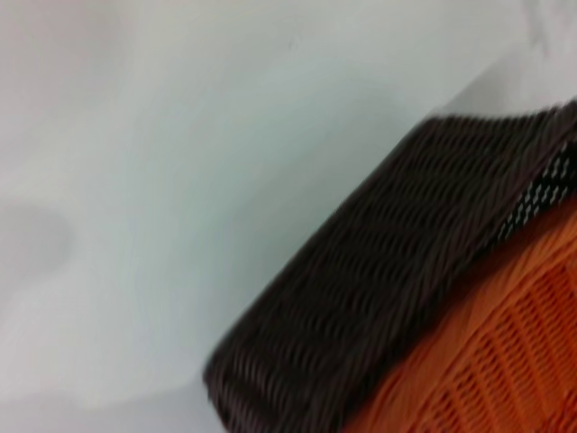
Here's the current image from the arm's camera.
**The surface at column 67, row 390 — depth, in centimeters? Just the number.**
24.2

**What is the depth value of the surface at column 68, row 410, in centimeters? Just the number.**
24.5

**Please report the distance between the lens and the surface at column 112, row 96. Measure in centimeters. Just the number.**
22.2

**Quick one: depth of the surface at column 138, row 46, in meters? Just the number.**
0.223

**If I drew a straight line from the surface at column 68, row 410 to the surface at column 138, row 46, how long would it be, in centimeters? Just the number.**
16.1

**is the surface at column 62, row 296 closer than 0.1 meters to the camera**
No

